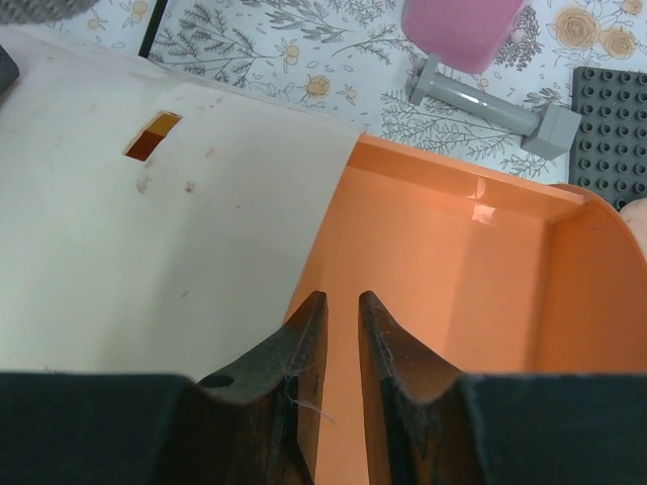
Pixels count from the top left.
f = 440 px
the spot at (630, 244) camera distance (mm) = 156
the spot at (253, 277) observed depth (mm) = 128
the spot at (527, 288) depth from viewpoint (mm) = 192
